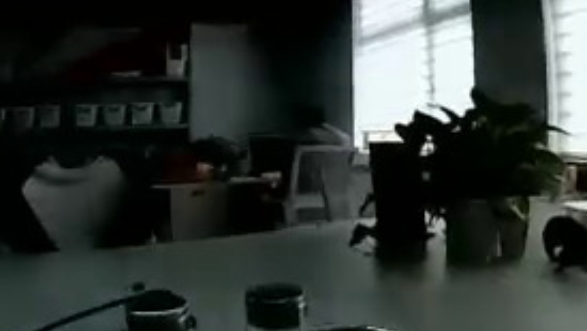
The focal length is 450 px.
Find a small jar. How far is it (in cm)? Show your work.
Position in the image: (274, 306)
Edge pixels: (246, 318), (304, 318)
Span in pixels = 304 − 246 = 58 px
Real span ≈ 4.8 cm
Distance = focal length × real span / span in pixels = 450 × 4.8 / 58 = 37.2 cm
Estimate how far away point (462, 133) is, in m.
0.929
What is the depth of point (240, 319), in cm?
60.9
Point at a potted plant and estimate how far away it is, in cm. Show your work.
Position in the image: (487, 161)
Edge pixels: (470, 110), (524, 251)
Span in pixels = √((524 − 470)² + (251 − 110)²) = 151 px
Real span ≈ 32.8 cm
Distance = focal length × real span / span in pixels = 450 × 32.8 / 151 = 97.7 cm
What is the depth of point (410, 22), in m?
3.565
